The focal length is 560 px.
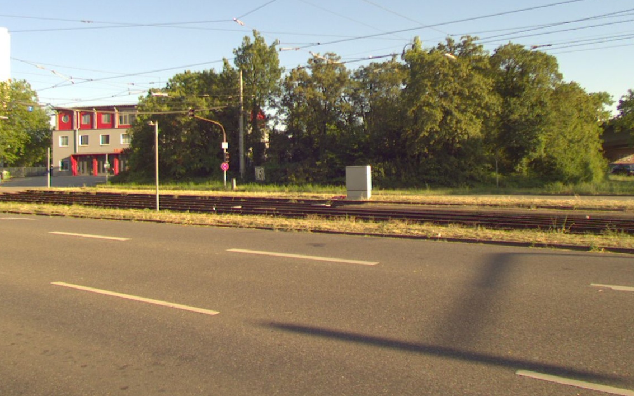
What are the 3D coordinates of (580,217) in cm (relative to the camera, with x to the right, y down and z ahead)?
(809, 56, 1807)

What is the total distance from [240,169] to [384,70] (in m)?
16.4

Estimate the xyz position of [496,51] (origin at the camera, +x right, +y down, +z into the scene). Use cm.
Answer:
(1367, -1099, 4335)

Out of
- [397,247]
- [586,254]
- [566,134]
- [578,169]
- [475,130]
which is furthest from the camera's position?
[566,134]

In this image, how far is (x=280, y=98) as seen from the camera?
50.7 metres

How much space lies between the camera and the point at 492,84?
4268cm

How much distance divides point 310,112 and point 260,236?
35.7 meters

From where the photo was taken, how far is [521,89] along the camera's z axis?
43439 millimetres

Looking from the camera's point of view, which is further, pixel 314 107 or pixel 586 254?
pixel 314 107

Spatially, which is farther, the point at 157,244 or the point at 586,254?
the point at 157,244

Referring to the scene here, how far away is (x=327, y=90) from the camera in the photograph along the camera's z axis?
160 ft

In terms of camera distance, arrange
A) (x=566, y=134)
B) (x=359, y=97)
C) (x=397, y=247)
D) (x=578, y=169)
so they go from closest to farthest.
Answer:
1. (x=397, y=247)
2. (x=578, y=169)
3. (x=566, y=134)
4. (x=359, y=97)

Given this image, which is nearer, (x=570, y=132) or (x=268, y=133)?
(x=570, y=132)

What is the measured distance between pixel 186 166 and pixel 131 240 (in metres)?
44.4

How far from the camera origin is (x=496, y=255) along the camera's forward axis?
965 centimetres

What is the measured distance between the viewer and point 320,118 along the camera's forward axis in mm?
47898

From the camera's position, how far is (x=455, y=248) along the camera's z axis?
10.5m

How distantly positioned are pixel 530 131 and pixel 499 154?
4.16m

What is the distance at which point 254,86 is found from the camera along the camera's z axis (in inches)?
2162

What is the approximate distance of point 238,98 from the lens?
59569mm

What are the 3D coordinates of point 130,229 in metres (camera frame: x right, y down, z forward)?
(-5.01, 0.82, 14.75)

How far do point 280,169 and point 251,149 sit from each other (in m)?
6.16

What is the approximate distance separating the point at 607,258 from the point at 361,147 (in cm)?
3655
